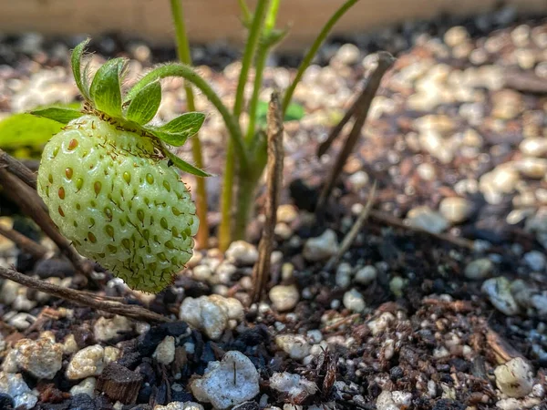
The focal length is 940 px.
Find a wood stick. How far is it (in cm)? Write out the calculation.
Pixel: (270, 196)
Endpoints: (257, 300), (277, 94)
Size in pixels = sqrt((277 - 257)**2 + (300 - 94)**2) = 207 px
True size ~ 3.4 cm
Depth = focal length * true size / size in pixels = 940 * 3.4 / 207 = 15.4 cm
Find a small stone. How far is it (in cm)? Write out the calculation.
Pixel: (211, 313)
Endpoints: (180, 313), (242, 313)
Size in pixels = 242 - 180 = 62 px
True size ~ 1.0 cm
Depth = focal length * true size / size in pixels = 940 * 1.0 / 62 = 15.2 cm
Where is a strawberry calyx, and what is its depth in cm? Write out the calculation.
Pixel: (128, 107)
Endpoints: (73, 76), (208, 174)
Size in pixels = sqrt((208 - 73)**2 + (174 - 76)**2) = 167 px
True size ~ 2.3 cm
Depth = focal length * true size / size in pixels = 940 * 2.3 / 167 = 12.9 cm
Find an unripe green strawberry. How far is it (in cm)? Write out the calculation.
Pixel: (120, 179)
Endpoints: (84, 43), (149, 291)
Size in pixels = sqrt((149 - 84)**2 + (291 - 43)**2) = 256 px
True size ~ 3.5 cm
Depth = focal length * true size / size in pixels = 940 * 3.5 / 256 = 12.9 cm
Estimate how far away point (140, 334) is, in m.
0.149
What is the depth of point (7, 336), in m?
0.151
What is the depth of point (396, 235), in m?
0.182
